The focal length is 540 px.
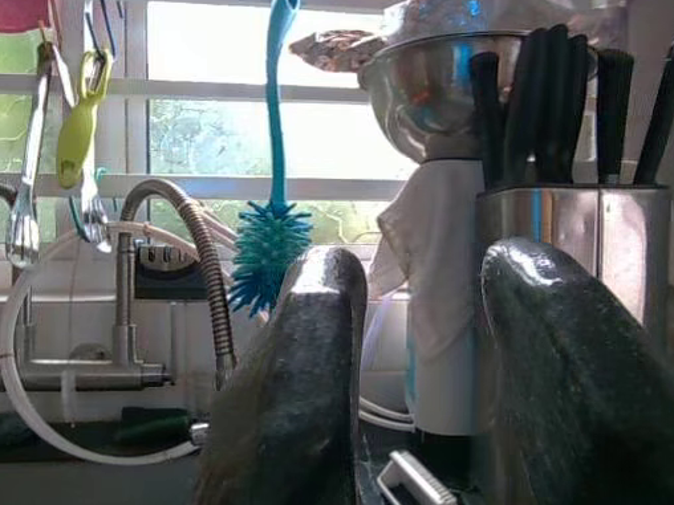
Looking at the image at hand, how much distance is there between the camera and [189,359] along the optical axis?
52.9 cm

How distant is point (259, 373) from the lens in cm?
6.2

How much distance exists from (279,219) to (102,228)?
0.641 ft

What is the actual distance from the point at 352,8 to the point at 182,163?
0.257 meters

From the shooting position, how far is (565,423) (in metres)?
0.064

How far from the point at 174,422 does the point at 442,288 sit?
282mm

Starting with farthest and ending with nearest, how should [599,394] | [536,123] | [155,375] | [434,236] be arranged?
1. [155,375]
2. [434,236]
3. [536,123]
4. [599,394]

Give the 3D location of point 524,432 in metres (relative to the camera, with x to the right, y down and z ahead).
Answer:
(0.027, 0.026, 0.075)

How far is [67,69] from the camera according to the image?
20.32 inches

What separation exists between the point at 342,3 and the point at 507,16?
0.197 metres

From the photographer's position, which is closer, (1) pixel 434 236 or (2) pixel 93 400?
(1) pixel 434 236

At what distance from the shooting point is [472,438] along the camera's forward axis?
14.96 inches

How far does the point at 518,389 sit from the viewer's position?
7.7cm

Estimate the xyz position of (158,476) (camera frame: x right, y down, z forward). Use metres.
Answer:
(-0.161, 0.201, 0.475)

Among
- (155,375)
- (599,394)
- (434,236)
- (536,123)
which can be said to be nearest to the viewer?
(599,394)

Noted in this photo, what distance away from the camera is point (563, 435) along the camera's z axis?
65mm

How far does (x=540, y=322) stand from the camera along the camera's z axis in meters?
0.072

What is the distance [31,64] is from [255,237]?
1.235ft

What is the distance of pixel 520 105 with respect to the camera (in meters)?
0.351

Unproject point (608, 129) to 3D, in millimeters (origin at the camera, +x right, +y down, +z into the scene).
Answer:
(191, -87, 376)

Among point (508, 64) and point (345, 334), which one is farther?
point (508, 64)

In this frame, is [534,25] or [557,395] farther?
[534,25]

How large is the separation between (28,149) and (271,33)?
25.0cm
